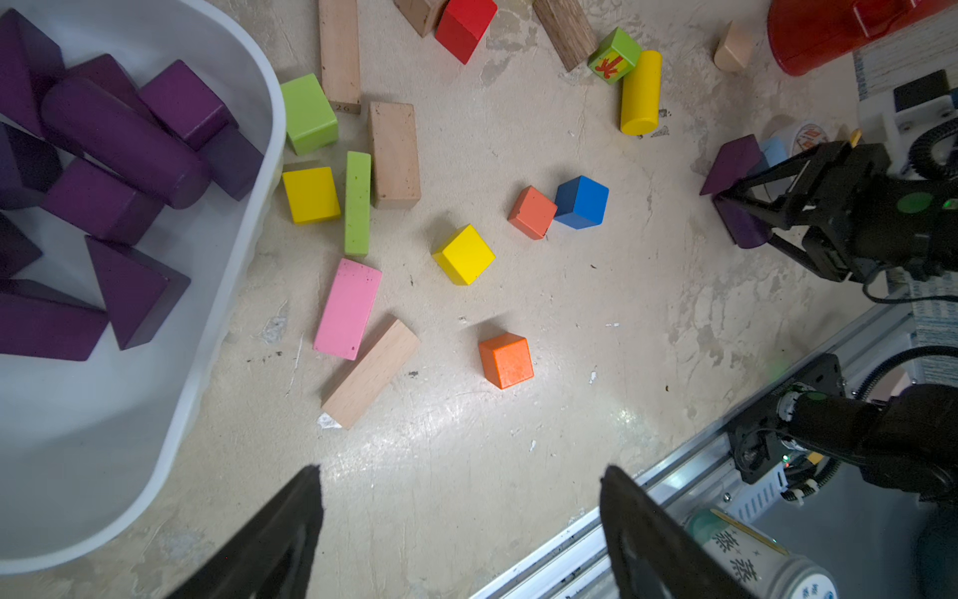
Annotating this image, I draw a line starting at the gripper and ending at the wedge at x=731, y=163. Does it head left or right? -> right
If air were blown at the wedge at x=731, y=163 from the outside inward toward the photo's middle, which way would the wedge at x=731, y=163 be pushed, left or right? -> left
